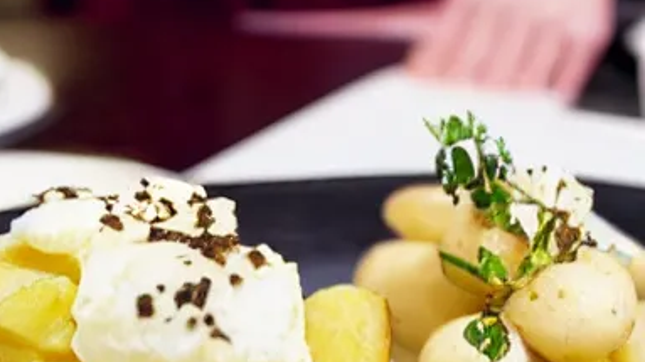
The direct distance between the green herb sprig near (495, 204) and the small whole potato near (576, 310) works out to 39 millimetres.
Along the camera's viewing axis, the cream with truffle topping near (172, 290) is 350 millimetres out.
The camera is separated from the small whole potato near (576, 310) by 365 millimetres.
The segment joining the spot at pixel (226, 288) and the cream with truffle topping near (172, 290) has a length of 11 millimetres.
